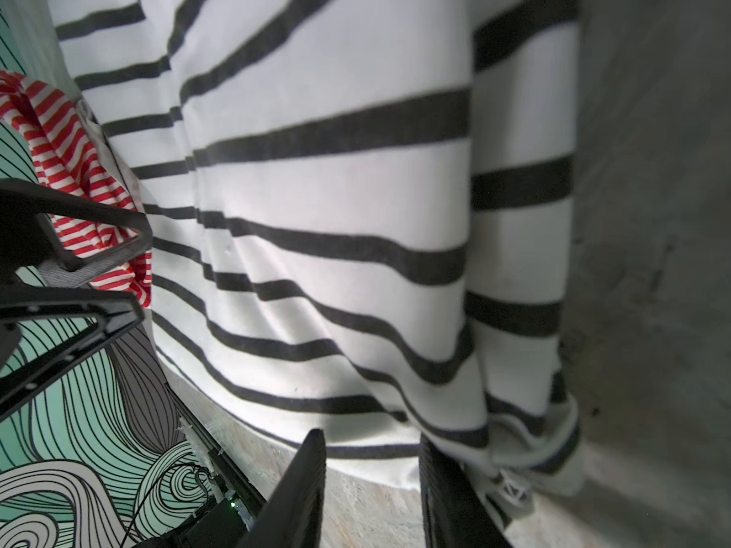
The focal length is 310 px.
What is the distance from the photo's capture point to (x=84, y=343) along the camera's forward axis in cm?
13.7

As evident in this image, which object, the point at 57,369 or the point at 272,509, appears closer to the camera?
the point at 272,509

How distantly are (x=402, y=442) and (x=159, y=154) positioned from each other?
0.477 ft

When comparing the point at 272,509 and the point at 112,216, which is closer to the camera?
the point at 272,509

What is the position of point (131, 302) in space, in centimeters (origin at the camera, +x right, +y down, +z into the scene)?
(-10.3, 1.2, 13.9)

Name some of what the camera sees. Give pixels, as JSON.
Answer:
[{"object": "fabric", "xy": [348, 238]}]

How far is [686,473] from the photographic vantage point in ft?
0.186

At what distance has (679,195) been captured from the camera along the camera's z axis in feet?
0.145

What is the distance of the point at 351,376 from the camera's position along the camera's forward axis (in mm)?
98

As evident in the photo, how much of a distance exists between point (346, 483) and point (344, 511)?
3.2 centimetres

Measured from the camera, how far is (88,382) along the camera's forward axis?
508 mm

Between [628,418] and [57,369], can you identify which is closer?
[628,418]

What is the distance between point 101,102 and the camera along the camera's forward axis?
0.138 metres

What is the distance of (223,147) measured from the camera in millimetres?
74

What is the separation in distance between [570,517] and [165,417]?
0.701 m

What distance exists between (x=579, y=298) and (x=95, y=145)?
0.334 meters

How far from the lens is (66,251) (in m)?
0.199

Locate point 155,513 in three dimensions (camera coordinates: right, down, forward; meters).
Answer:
(-0.403, 0.430, 0.604)
